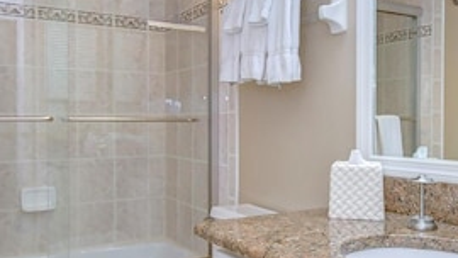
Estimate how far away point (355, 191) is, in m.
1.344
